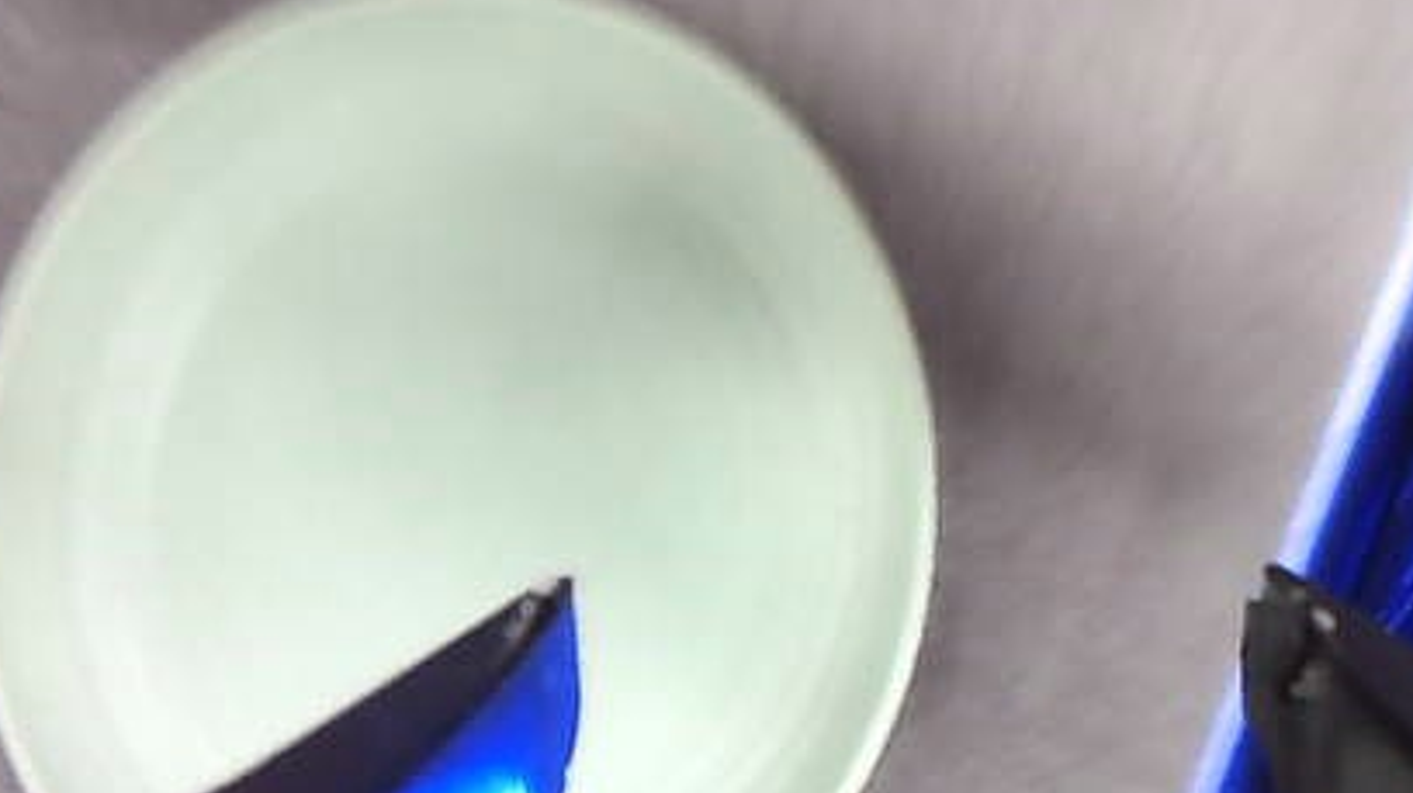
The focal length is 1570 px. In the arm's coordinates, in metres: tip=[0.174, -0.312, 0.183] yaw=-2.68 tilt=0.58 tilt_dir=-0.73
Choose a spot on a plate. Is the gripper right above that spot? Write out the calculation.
Plate: at (455, 296)
Spot straight below the gripper: (1138, 598)
Error right in the image ≈ -0.138 m
Error up in the image ≈ 0.064 m
Image right, in the arm's axes = (cos(yaw), sin(yaw)) = (cos(-2.68), sin(-2.68)) = (-0.895, -0.445)
Image up, in the arm's axes = (-sin(yaw), cos(yaw)) = (0.445, -0.895)
Move = error right × image right + error up × image up = -0.138 × (-0.895, -0.445) + 0.064 × (0.445, -0.895) = (0.152, 0.004) m
Target = tip + move = (0.174, -0.312) + (0.152, 0.004) = (0.326, -0.308) m
Distance to move = √(0.152² + 0.004²) = 0.152 m
Lined up (within 0.02 m)? 0.152 ≥ 0.02, so no
